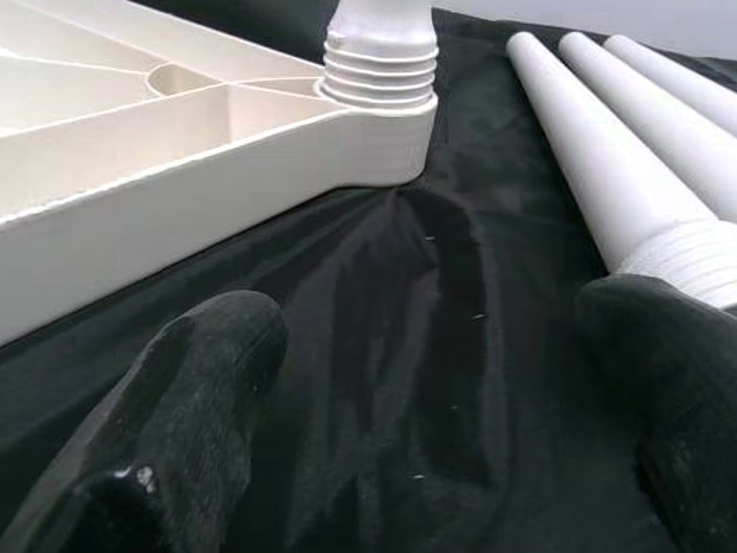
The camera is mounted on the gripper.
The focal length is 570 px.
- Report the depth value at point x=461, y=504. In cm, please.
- 13.2 cm
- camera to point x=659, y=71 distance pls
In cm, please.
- 35.5 cm
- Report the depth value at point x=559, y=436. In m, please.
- 0.148 m
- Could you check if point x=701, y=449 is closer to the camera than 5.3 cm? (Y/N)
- N
